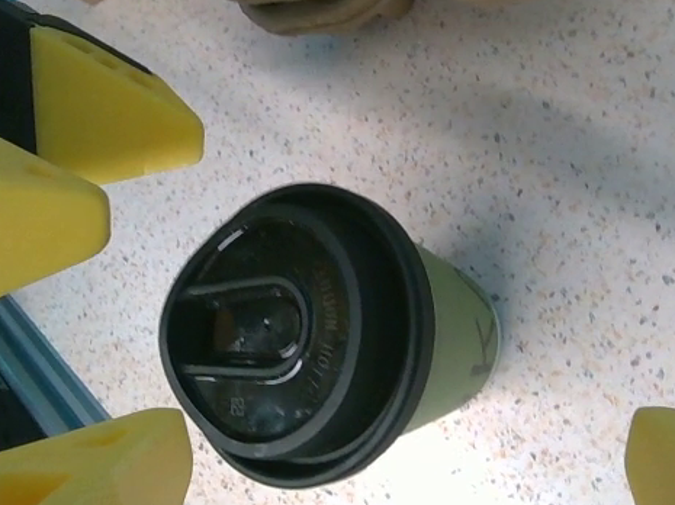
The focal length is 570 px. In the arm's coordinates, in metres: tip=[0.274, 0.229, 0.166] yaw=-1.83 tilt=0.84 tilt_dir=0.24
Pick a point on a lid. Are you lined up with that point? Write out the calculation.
Lid: at (295, 335)
Going straight down, the gripper lands at: (589, 397)
Gap right in the image: about -0.054 m
Gap up in the image: about 0.021 m
Image right, in the arm's axes = (cos(yaw), sin(yaw)) = (cos(-1.83), sin(-1.83)) = (-0.256, -0.967)
Image up, in the arm's axes = (-sin(yaw), cos(yaw)) = (0.967, -0.256)
Move = gap right * image right + gap up * image up = -0.054 * (-0.256, -0.967) + 0.021 * (0.967, -0.256) = (0.034, 0.047) m
Goal = tip + move = (0.274, 0.229) + (0.034, 0.047) = (0.308, 0.276) m
Distance to move = sqrt(0.034^2 + 0.047^2) = 0.058 m
Lined up (within 0.02 m)? 0.058 >= 0.02, so no
